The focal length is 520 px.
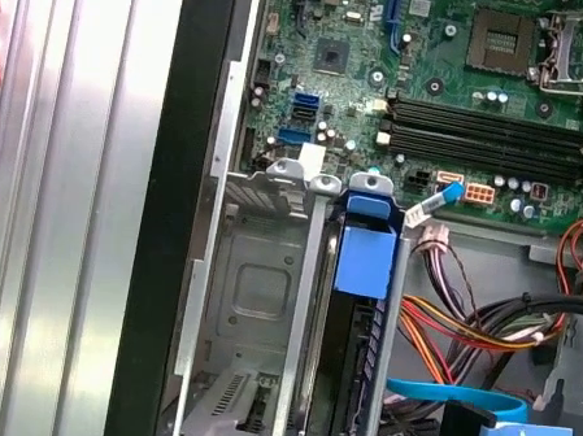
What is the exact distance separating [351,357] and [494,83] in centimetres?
23.2

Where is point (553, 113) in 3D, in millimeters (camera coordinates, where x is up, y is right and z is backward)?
(70, 175, -342)

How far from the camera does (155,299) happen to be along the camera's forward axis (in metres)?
0.187

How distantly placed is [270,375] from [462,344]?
129 millimetres

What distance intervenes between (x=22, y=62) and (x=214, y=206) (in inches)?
10.52

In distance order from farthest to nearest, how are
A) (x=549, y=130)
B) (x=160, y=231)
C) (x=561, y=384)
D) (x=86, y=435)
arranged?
(x=86, y=435), (x=549, y=130), (x=561, y=384), (x=160, y=231)

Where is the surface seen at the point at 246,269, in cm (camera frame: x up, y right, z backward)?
(-3.6, -3.1, -35.6)

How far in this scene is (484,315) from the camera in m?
0.299

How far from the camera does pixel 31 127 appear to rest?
0.375m

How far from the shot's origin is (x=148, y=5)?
0.379m

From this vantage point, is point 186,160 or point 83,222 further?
point 83,222

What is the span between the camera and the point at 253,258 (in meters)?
0.356

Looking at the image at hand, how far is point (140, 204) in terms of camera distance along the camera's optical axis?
36.9cm

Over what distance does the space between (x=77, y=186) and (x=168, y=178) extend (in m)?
0.211

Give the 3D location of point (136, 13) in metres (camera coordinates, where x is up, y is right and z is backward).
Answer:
(0.144, -0.109, -0.379)

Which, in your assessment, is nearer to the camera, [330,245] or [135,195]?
[330,245]

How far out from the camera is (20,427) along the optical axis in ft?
1.184

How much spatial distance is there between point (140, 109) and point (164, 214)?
208mm

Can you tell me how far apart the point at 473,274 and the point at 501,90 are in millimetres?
125

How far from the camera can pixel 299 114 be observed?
342 mm

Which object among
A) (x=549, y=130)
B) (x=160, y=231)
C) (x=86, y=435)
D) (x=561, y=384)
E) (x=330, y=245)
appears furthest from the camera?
(x=86, y=435)

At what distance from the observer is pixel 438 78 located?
1.136 ft

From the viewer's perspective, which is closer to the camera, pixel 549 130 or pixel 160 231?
pixel 160 231
